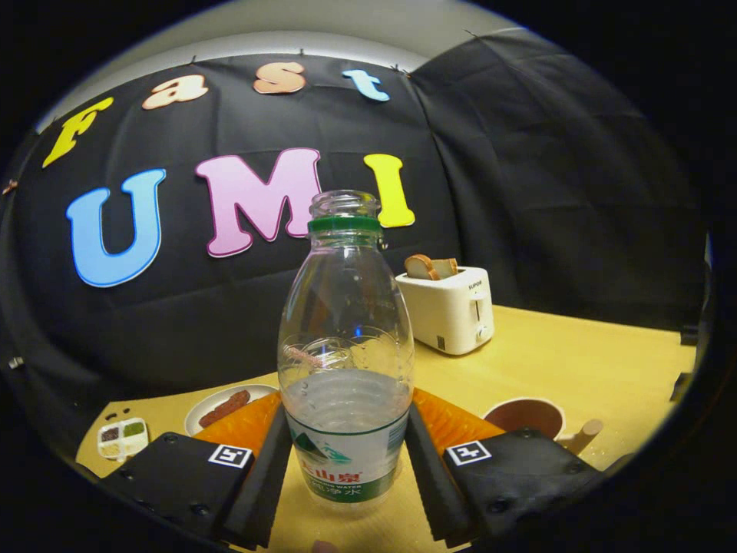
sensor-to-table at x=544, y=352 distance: 35 cm
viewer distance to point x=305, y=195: 62 cm
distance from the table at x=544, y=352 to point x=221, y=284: 68 cm
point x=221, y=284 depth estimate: 50 cm
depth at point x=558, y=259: 71 cm
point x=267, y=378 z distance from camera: 50 cm
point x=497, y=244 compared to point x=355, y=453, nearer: Point x=355, y=453
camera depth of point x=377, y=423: 9 cm
